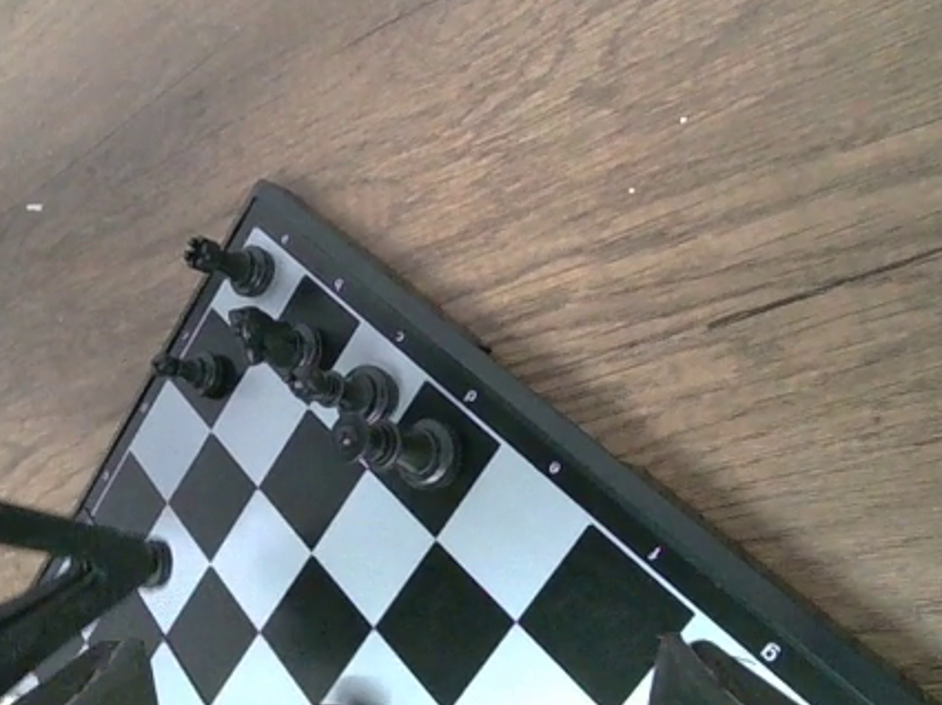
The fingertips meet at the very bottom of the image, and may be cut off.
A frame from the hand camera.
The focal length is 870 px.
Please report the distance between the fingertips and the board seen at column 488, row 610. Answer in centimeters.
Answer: Around 12.8cm to the board seen at column 488, row 610.
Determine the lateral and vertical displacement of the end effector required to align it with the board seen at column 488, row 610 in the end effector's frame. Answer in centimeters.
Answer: The in-plane displacement from the gripper axis to the board seen at column 488, row 610 amounts to 2.3cm right and 7.3cm down.
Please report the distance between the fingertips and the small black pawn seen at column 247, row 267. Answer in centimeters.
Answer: Around 20.9cm to the small black pawn seen at column 247, row 267.
